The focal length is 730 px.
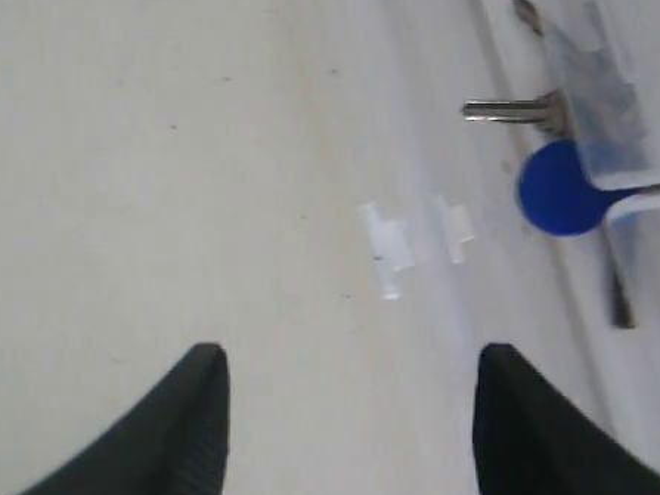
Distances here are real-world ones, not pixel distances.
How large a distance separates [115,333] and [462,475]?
0.526 ft

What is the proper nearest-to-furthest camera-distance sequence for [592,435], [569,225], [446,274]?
[592,435]
[569,225]
[446,274]

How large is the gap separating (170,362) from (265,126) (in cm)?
10.7

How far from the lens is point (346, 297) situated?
31.9cm

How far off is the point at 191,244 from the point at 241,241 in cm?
2.1

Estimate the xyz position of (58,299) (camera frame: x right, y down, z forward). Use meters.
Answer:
(-0.109, 0.020, 0.303)

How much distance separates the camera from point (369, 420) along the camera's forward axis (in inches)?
12.58

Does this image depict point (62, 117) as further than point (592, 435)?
Yes

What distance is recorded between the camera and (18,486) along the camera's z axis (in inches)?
11.74

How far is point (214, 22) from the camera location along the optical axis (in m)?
0.315

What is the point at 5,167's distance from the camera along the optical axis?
30.1cm

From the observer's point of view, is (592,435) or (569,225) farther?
(569,225)

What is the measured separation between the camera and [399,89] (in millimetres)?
325

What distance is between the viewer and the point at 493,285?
329mm

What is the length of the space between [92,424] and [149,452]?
23.6cm

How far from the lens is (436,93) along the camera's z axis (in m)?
0.327

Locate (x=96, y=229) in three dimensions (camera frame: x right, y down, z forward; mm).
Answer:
(-96, -8, 306)
